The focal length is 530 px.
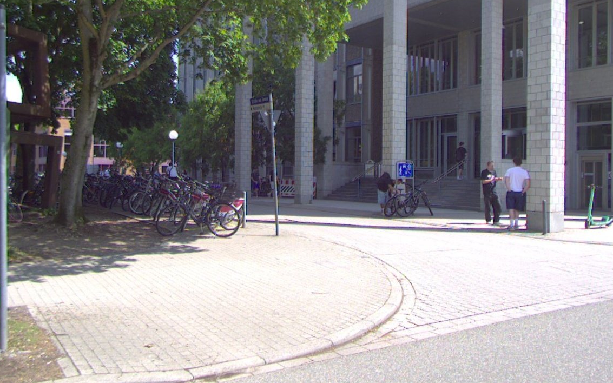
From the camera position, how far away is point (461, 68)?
29.4 metres

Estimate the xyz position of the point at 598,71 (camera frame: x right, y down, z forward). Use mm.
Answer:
(12374, -4939, 23780)

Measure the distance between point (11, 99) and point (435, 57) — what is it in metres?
24.4

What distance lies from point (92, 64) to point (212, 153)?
2429 cm

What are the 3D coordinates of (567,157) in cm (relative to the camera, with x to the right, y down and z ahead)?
(1175, -149, 2526)

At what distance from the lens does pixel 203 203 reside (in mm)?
11591

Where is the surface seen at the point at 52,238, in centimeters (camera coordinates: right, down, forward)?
(-457, 83, 927)

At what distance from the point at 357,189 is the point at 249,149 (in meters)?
6.26

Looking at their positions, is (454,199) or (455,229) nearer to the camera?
(455,229)

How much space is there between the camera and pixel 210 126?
34800 millimetres

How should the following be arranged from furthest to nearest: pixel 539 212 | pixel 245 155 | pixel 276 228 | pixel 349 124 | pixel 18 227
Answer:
1. pixel 349 124
2. pixel 245 155
3. pixel 539 212
4. pixel 276 228
5. pixel 18 227

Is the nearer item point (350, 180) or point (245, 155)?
point (245, 155)

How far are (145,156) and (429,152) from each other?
28.5m

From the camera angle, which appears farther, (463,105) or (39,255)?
(463,105)

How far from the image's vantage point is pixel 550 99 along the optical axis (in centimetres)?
1430

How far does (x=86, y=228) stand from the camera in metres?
10.3

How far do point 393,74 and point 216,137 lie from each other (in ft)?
67.1

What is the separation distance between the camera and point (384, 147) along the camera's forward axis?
18.9m

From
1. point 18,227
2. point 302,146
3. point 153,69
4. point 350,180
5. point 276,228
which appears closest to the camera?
point 18,227

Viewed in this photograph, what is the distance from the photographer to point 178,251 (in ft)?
29.4

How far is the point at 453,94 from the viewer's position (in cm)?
2978

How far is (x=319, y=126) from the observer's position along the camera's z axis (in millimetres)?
30684

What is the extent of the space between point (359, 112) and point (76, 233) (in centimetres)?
2796
